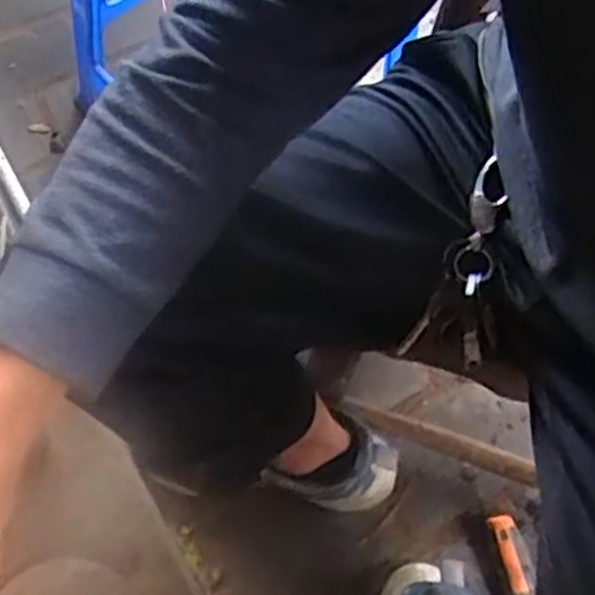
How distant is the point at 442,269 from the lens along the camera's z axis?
54.2 centimetres

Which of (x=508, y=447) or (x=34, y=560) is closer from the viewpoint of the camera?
(x=34, y=560)

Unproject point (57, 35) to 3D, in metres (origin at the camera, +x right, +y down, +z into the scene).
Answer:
(-0.371, -0.406, 1.091)

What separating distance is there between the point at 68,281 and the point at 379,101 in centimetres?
28.5

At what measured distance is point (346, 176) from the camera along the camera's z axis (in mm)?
481

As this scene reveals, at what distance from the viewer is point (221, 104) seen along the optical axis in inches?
14.09

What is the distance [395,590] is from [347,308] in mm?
421

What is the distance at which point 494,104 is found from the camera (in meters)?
0.518

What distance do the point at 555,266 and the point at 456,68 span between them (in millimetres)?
168

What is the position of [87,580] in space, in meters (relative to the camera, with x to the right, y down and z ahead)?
(-0.177, 0.231, 0.653)

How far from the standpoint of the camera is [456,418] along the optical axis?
92.7 centimetres

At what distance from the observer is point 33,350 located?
0.335 metres

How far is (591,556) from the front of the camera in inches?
18.28

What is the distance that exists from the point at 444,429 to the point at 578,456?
40.3 centimetres

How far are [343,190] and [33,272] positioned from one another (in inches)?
8.41

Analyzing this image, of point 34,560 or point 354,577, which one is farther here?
point 354,577

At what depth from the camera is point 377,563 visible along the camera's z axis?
0.875m

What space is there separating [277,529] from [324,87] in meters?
0.608

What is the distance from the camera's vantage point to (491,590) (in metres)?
0.862

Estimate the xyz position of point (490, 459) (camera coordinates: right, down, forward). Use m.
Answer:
(0.198, 0.163, 0.878)
